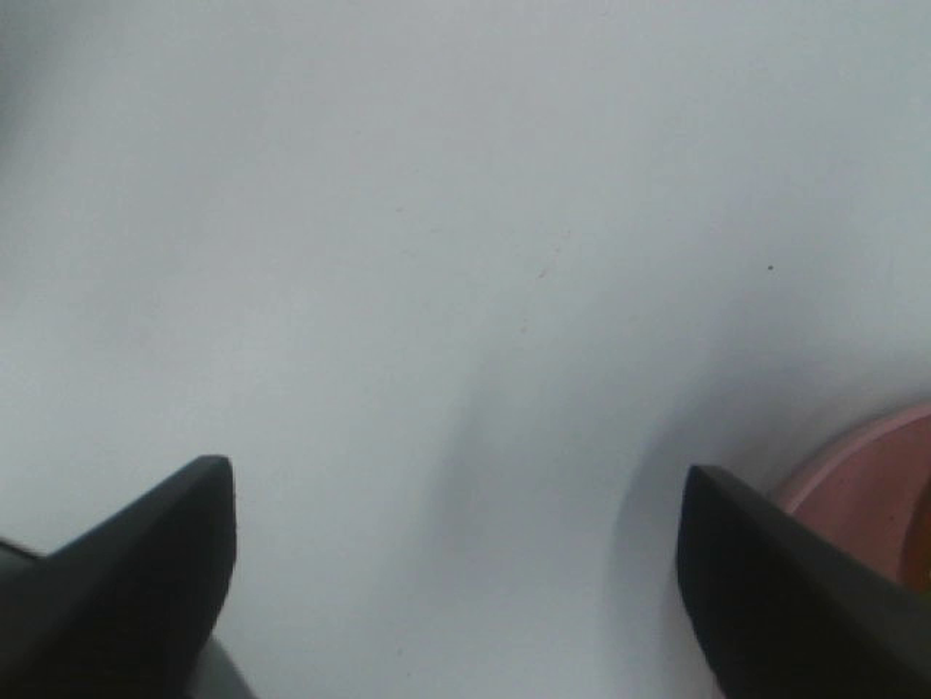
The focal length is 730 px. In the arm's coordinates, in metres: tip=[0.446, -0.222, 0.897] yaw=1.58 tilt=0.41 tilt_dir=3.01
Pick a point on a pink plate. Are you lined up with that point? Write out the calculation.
Pink plate: pixel (873, 495)
Going straight down, the gripper lands at: (433, 426)
Offset right in the image ≈ 0.148 m
Offset up in the image ≈ -0.021 m
Image right, in the arm's axes = (cos(yaw), sin(yaw)) = (cos(1.58), sin(1.58)) = (-0.009, 1.000)
Image up, in the arm's axes = (-sin(yaw), cos(yaw)) = (-1.000, -0.009)
Move = offset right * image right + offset up * image up = 0.148 * (-0.009, 1.000) + (-0.021) * (-1.000, -0.009) = (0.020, 0.148) m
Target = tip + move = (0.446, -0.222) + (0.020, 0.148) = (0.466, -0.074) m
Distance to move = sqrt(0.020^2 + 0.148^2) = 0.149 m
Lined up (within 0.02 m)? 0.149 >= 0.02, so no
